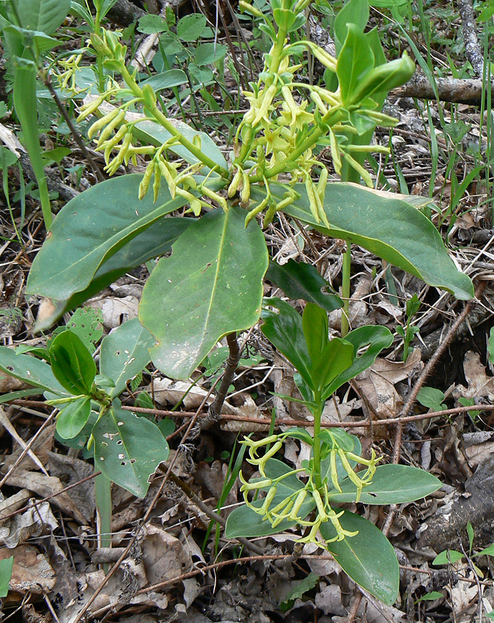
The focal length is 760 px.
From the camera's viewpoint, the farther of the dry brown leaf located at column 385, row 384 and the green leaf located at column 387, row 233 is the dry brown leaf.
